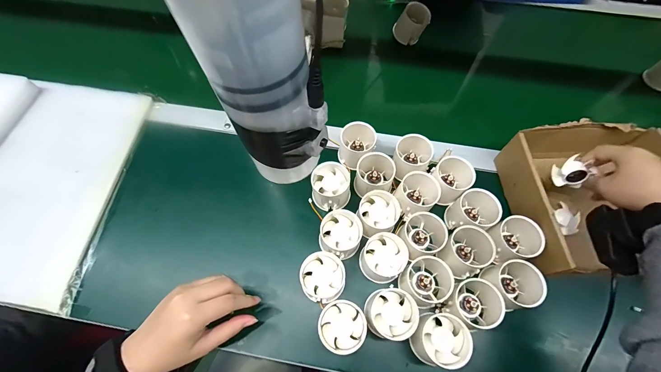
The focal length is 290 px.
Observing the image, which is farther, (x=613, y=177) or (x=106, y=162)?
(x=106, y=162)

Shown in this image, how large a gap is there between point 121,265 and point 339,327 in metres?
0.31

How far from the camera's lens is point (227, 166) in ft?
1.45

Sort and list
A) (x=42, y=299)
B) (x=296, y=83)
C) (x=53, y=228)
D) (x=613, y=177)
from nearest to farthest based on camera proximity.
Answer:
(x=296, y=83) → (x=613, y=177) → (x=42, y=299) → (x=53, y=228)

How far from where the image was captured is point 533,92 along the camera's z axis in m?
0.81

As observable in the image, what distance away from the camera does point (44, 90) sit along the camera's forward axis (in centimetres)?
50.3

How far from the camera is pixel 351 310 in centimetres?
32.8

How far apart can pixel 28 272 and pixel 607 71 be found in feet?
3.94

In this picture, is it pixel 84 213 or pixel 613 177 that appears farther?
pixel 84 213

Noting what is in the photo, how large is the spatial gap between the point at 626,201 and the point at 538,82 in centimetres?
62.8

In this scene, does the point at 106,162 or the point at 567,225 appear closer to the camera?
the point at 567,225

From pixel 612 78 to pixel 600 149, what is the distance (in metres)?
0.59

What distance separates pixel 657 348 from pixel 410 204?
0.787 ft

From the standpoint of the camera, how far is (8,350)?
52.5 cm

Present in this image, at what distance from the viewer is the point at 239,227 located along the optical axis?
42.3cm

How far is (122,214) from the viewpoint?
41.8 centimetres

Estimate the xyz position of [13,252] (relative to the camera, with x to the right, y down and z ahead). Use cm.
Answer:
(-41.6, 8.7, 38.1)

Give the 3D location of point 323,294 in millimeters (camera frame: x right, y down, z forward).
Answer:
(-8, 128, 343)

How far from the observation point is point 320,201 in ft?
1.33

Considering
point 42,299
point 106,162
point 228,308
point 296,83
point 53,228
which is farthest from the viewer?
point 106,162

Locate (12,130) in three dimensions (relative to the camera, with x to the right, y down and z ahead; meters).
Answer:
(-0.510, -0.089, 0.466)

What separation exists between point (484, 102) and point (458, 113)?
0.07 m

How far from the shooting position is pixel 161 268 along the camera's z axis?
39.9 cm
